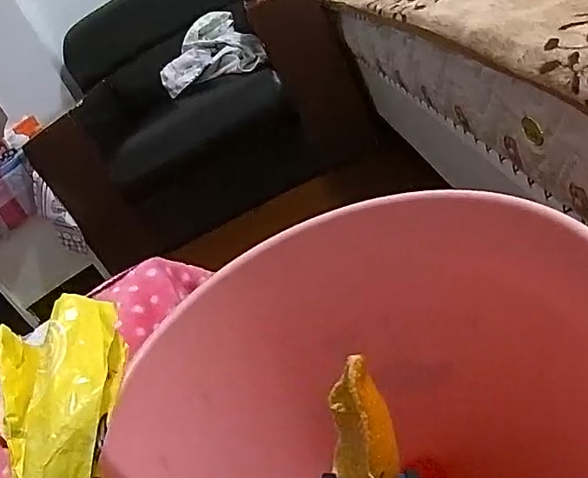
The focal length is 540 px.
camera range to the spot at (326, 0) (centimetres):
134
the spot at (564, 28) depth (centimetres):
44
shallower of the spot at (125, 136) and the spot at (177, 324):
spot at (177, 324)
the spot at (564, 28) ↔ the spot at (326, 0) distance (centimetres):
102
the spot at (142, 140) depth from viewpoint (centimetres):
147
